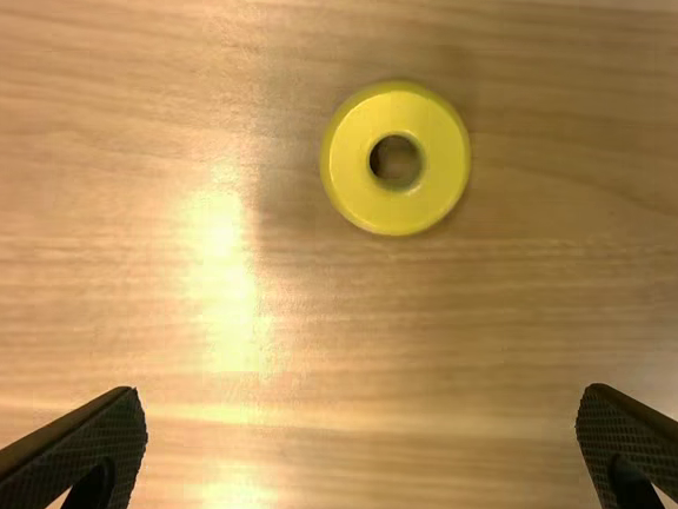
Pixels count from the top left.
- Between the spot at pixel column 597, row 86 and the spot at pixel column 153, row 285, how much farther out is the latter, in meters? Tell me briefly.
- 0.024m.
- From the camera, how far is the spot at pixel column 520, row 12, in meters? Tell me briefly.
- 0.146m, roughly.
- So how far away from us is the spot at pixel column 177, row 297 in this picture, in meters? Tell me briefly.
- 0.177m or so.
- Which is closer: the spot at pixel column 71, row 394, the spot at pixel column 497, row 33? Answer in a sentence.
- That's the spot at pixel column 497, row 33.
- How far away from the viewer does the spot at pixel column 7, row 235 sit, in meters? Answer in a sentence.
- Its depth is about 0.171m.
